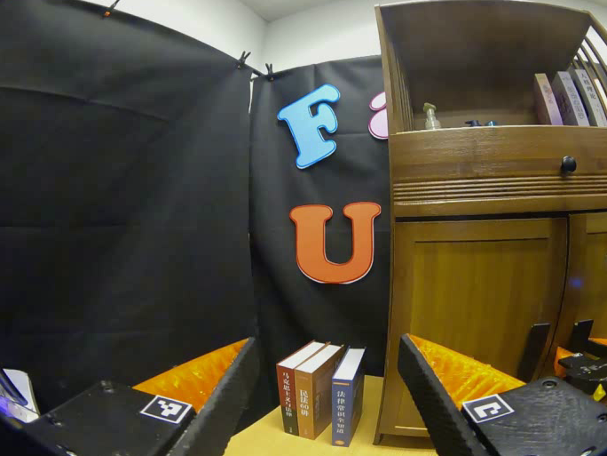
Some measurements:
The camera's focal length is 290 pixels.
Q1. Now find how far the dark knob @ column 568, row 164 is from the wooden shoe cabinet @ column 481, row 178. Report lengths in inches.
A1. 6.0

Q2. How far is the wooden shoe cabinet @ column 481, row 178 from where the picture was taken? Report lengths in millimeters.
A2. 356

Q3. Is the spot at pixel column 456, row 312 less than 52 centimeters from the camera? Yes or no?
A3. yes

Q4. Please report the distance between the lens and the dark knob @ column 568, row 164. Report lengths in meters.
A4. 0.273

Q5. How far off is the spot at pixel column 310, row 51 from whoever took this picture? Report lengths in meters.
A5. 1.496

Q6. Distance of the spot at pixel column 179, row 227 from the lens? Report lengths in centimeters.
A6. 82.2

